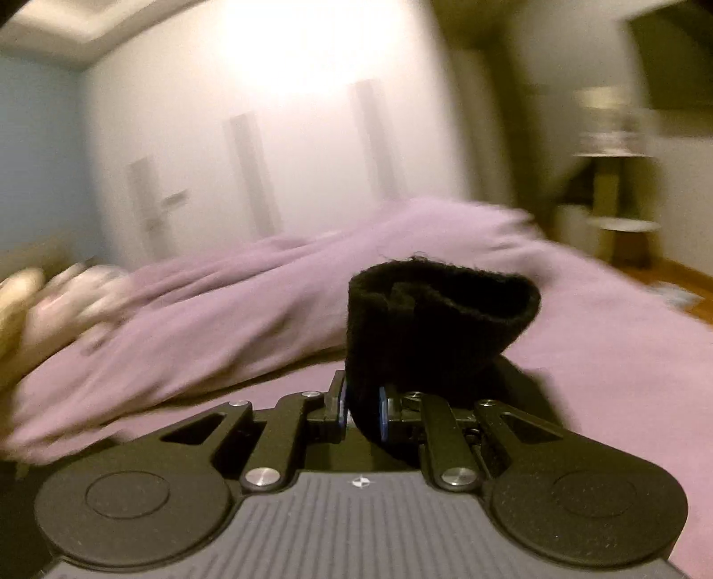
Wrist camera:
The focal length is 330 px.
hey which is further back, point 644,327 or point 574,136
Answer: point 574,136
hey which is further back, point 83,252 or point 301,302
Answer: point 83,252
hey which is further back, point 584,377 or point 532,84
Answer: point 532,84
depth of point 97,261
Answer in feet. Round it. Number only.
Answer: 6
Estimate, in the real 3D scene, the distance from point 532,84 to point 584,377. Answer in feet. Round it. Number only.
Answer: 10
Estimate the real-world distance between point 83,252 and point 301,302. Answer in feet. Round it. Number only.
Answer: 7
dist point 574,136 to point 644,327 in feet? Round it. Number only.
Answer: 8
